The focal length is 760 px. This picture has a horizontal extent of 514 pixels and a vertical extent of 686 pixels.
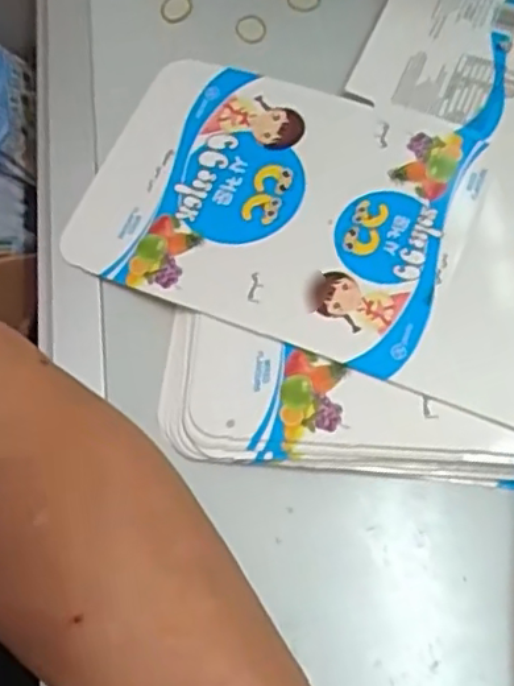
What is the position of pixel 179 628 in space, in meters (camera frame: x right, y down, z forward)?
(-0.027, 0.099, 0.270)

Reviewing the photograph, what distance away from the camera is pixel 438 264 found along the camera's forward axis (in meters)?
0.356

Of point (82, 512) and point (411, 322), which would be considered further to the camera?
point (411, 322)

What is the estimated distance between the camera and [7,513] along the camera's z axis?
0.896 ft

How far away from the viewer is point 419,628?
1.075 feet

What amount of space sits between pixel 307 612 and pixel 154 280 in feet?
0.551

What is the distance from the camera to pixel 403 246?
1.188ft

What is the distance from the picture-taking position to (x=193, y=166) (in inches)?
15.45

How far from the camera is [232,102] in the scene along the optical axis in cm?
40.1

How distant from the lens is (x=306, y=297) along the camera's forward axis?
357 mm

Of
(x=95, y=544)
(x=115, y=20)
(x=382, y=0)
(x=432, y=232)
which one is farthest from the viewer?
(x=115, y=20)

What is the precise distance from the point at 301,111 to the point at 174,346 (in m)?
0.141

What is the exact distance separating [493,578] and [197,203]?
225 millimetres

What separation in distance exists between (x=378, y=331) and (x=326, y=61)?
17.2cm

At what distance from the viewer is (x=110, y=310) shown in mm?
379

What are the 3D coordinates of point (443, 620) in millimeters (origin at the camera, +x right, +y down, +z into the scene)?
(80, 119, 330)

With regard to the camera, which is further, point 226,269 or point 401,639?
point 226,269

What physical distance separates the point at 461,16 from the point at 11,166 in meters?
0.662

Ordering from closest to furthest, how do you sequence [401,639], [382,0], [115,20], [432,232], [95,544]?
[95,544], [401,639], [432,232], [382,0], [115,20]

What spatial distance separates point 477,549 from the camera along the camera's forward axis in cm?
34.0

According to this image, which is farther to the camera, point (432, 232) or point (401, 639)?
point (432, 232)

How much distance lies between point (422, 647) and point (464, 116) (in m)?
0.255

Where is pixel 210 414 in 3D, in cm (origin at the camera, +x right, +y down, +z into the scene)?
(-2.1, 3.2, 34.8)
